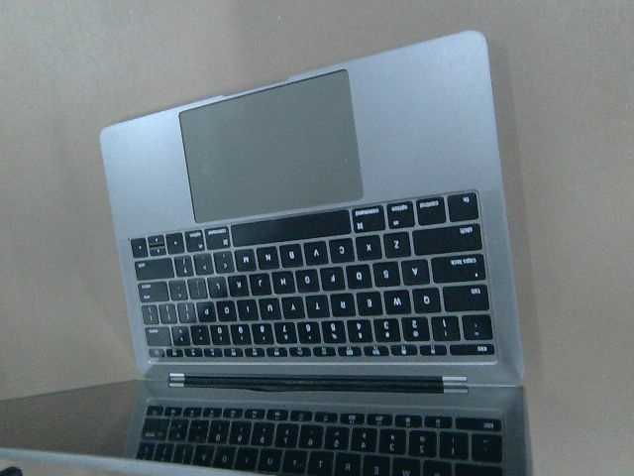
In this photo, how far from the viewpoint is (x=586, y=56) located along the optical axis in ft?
0.829

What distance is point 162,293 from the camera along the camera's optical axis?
37.3cm

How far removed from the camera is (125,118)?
37.8cm

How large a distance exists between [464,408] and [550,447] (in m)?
0.068

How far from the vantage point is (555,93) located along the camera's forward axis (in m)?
0.260

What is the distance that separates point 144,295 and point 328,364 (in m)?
0.168

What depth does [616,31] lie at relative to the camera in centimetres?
24.6

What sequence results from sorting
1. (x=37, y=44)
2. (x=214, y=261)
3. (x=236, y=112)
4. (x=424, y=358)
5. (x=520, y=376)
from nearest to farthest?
(x=520, y=376)
(x=424, y=358)
(x=236, y=112)
(x=214, y=261)
(x=37, y=44)

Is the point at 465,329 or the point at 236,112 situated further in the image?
the point at 236,112

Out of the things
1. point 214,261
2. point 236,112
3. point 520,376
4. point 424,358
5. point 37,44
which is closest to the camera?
point 520,376

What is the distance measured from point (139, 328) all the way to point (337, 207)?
0.679ft

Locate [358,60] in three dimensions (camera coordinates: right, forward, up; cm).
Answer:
(2.6, 29.3, 11.2)

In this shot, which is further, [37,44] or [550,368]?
[37,44]

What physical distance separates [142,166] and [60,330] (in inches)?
7.55

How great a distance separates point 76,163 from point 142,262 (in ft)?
0.369

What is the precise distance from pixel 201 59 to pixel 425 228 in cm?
20.9

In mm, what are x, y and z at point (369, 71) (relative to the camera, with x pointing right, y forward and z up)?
(32, 291, 105)

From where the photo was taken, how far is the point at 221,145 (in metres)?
0.338

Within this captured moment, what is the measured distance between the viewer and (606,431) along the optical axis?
0.884 feet

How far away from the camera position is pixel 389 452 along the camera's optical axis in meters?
0.237

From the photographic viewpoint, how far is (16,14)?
1.353 ft

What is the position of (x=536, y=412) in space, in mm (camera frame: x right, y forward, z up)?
(135, 283, -109)

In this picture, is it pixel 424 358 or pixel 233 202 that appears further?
pixel 233 202
